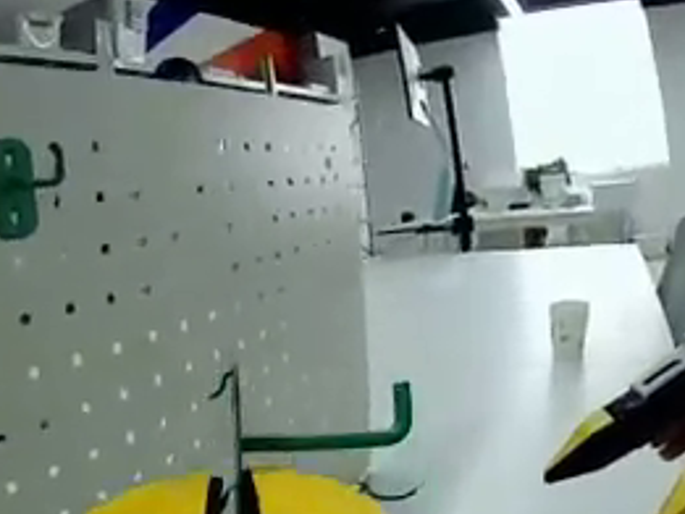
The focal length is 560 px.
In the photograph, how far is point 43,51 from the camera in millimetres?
2207

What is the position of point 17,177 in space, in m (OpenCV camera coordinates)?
(-0.140, -0.034, 0.210)

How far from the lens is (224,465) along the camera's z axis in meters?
0.34

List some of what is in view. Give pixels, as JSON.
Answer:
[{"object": "green hook", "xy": [332, 441]}]

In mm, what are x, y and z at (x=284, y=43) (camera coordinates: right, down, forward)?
(-459, -1860, 4589)

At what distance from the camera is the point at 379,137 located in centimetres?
531.6

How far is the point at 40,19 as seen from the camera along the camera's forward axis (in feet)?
7.36

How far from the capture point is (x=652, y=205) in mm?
4800

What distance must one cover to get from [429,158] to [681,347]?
493.7 cm

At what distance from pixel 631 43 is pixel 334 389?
5.61 m

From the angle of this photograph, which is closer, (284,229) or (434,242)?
(284,229)

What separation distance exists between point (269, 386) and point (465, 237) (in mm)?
2064

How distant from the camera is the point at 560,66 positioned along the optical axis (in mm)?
4976

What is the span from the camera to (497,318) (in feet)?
3.68

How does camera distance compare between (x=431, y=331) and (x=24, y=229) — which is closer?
(x=24, y=229)

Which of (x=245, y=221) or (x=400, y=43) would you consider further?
(x=400, y=43)

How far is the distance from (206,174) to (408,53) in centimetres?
195.9

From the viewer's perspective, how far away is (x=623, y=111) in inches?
190.03
